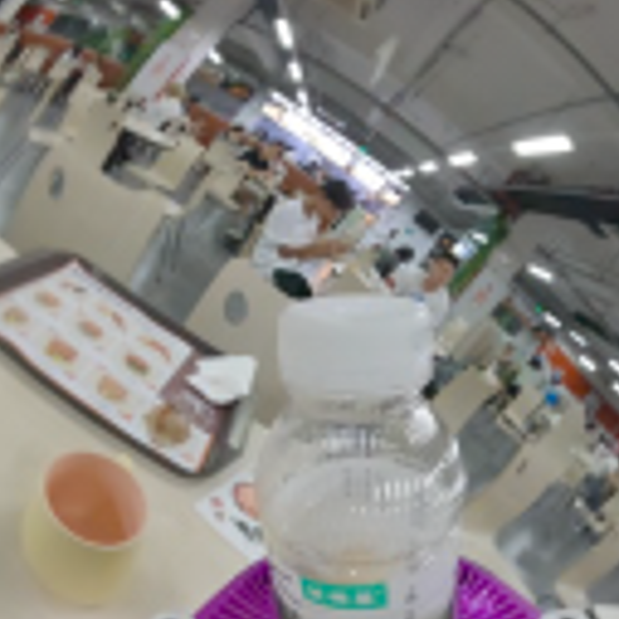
closest to lens, the spot at (387, 114) or the spot at (426, 56):
the spot at (426, 56)
the spot at (309, 56) z distance from camera:
22.1 feet
the spot at (558, 231) depth:
20.6 feet
extra depth of the spot at (402, 138) over the spot at (465, 548):
20.6 feet
the spot at (606, 304) depth:
21.0 feet
line length the spot at (402, 138) to the spot at (387, 114):
2.0 feet
